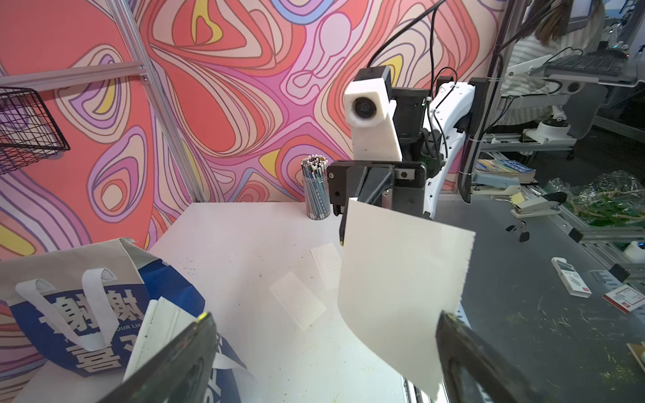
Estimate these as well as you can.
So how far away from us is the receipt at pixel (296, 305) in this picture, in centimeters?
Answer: 52.0 cm
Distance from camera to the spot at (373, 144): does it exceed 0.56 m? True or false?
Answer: false
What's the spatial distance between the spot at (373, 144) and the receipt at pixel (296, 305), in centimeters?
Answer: 41.7 cm
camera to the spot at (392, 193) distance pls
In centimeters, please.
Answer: 24.2 cm
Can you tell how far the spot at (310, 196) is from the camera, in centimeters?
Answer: 72.0 cm
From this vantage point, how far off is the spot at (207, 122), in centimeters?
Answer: 77.1 cm
